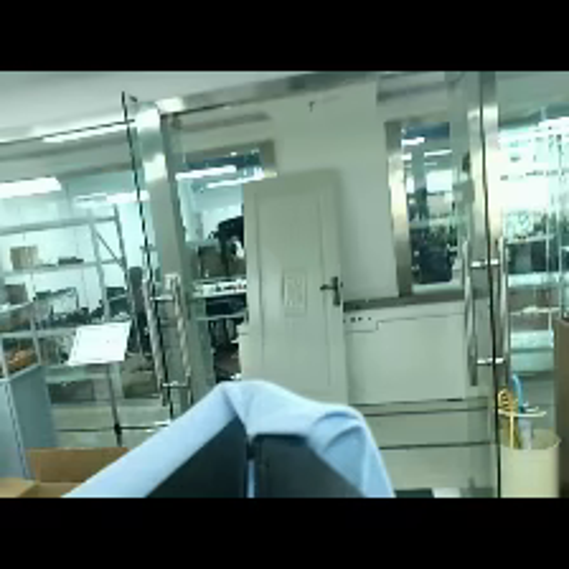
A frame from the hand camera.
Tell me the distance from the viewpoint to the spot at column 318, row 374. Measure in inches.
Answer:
168.1 in.
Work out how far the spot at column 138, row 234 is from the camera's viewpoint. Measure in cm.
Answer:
373.5 cm.
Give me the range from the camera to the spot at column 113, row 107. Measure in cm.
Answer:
352.1 cm.
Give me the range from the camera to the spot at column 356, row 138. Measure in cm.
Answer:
398.0 cm.
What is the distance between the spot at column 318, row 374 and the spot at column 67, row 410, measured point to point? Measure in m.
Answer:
1.778 m.
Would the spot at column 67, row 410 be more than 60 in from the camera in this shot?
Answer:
Yes.
